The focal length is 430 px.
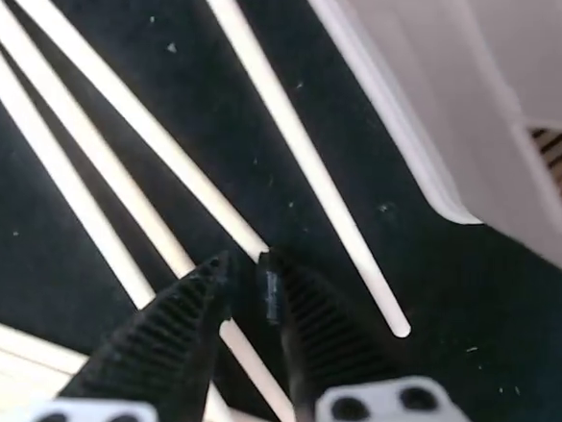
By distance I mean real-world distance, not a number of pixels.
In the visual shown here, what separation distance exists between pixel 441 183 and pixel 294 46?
0.056 m

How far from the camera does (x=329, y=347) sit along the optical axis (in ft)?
0.304

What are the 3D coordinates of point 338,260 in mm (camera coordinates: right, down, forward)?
(17, 15, 130)

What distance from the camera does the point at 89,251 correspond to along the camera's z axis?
0.399ft

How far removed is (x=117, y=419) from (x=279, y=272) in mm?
53

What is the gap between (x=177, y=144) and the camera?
0.116 metres

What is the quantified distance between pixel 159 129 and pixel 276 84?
0.033 metres

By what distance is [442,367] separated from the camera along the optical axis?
0.472 feet

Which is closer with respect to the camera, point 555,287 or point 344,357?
point 344,357

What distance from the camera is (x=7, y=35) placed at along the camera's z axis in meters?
0.105

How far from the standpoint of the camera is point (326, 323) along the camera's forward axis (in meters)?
0.100

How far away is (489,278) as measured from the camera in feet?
0.447

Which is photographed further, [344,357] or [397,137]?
[397,137]

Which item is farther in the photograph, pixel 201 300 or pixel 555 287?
pixel 555 287

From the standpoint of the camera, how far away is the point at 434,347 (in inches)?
5.56

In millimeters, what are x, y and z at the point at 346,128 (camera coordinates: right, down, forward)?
(18, -23, 119)

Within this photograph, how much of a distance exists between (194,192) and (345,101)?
4.8 cm
